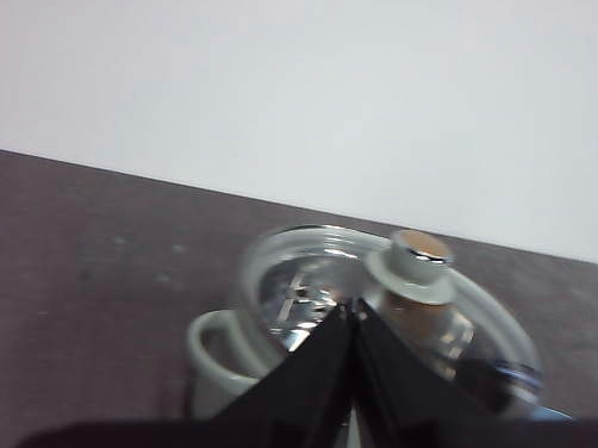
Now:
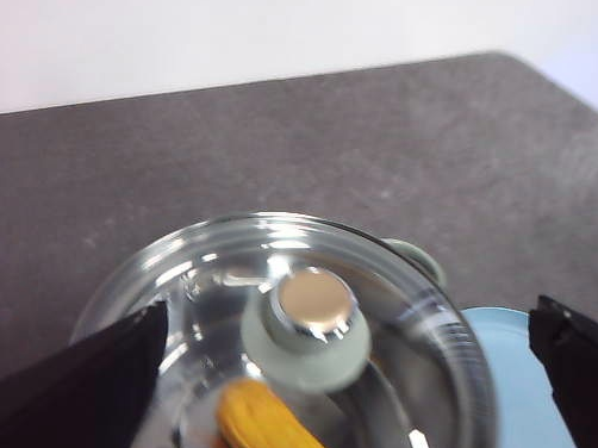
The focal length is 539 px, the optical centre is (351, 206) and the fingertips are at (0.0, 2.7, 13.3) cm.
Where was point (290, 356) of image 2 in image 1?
[399, 277]
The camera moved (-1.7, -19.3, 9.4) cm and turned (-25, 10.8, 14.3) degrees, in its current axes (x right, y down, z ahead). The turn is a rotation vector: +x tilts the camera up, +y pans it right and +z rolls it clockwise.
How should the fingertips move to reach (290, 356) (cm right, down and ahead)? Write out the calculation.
Same point in image 1: (399, 277)
Lens distortion: small
With the camera's turn undone = (399, 277) rotated by (25, -10.8, -14.3) degrees = (282, 36)
Disparity in y = 36 - 356 = -320 px
Pixels from centre = 36 - 206 = -170 px
Depth = (focal length * move down - pixels from centre * move ahead) / disparity = (539 * (-19.3) - (-170) * 9.4) / (-320) = (-10402.7 - (-1598)) / (-320) = -8804.7 / (-320) = 27.5 cm
Right of the camera = (x - centre x) * depth / focal length = (290 - 351) * 27.5 / 539 = -3.1 cm
Down from the camera = (y - centre y) * depth / focal length = (356 - 206) * 27.5 / 539 = 7.7 cm
From the fingertips = (right, down, depth) - fingertips = (-3.1, 7.7, 27.5) - (0.0, 2.7, 13.3) = (-3.1, 5.0, 14.2) cm
Between the fingers? no
